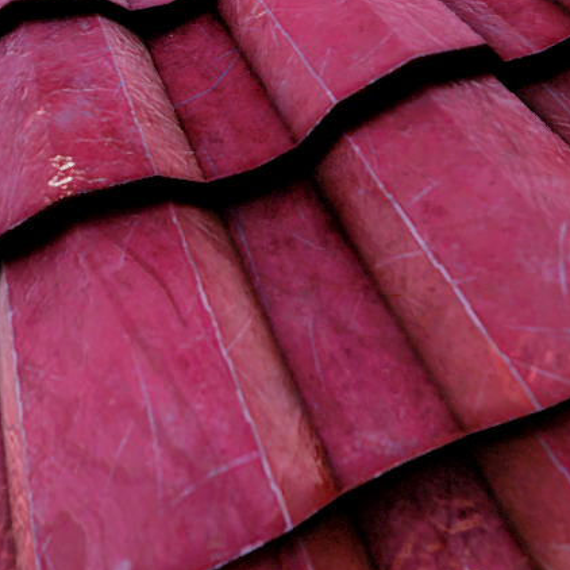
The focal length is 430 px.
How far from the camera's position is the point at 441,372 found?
21.8 inches

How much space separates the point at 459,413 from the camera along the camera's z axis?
1.76 feet

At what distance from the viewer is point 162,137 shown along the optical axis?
70 centimetres

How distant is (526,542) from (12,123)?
36.4 inches

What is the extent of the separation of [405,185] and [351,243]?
0.11 metres

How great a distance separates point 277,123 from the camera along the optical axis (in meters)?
0.74

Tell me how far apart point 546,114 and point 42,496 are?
0.92 m

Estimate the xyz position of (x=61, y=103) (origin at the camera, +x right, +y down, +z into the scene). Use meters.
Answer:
(-0.36, -0.30, 0.68)

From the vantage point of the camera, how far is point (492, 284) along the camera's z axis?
0.53 metres

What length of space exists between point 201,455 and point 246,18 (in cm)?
78

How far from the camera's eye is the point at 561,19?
0.78 meters

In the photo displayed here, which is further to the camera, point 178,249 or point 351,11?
point 351,11

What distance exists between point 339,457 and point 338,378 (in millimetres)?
97

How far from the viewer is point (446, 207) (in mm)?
581

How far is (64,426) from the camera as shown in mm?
501

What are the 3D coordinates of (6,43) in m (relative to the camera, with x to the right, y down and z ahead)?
(-0.52, -0.45, 0.78)

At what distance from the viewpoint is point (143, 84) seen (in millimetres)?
768

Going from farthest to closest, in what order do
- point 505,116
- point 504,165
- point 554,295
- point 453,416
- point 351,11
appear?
point 351,11 → point 505,116 → point 504,165 → point 453,416 → point 554,295

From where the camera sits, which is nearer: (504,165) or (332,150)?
(504,165)

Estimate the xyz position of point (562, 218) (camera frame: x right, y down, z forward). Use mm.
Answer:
(342, -83, 542)

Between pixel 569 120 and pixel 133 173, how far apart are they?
0.71 metres

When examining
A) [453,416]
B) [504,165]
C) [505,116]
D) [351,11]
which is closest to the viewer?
[453,416]

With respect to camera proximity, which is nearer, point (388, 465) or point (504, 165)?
point (388, 465)
